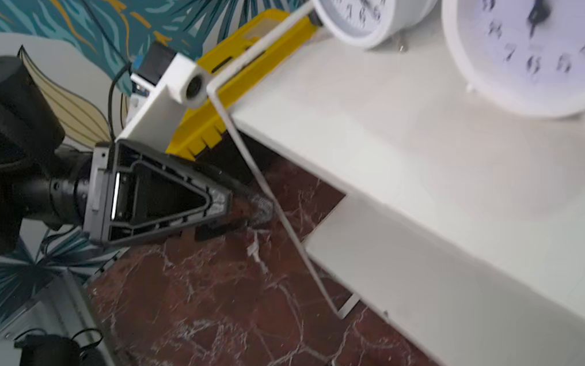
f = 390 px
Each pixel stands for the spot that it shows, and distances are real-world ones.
Tell me the distance between point <262, 23> and point <101, 280>. -> Around 54.1 cm
How far away does point <358, 140> sit from the point where this was shot? -> Around 22.5 cm
Could you figure out which of point <581, 251> and point <302, 310> is farther away? -> Point <302, 310>
Depth check: which is nearer the camera, point <101, 280> or point <93, 177>? -> Point <93, 177>
What's the range from the camera to point <460, 95>? -> Around 21.9 cm
